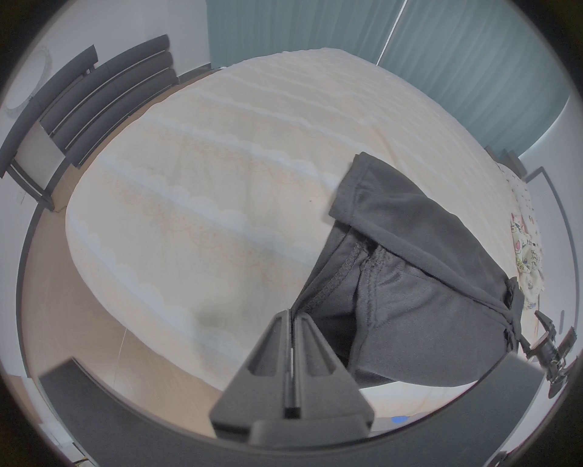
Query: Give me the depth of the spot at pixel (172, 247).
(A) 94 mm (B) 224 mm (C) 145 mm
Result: A
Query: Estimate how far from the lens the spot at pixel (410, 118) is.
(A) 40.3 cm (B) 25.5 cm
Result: B
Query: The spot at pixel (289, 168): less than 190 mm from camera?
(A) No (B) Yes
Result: B
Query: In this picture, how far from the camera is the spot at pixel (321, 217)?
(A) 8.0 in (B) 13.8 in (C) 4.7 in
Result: C
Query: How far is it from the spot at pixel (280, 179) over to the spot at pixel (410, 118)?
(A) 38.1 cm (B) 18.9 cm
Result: A
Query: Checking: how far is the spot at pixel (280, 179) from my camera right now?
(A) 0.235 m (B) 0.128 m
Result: B
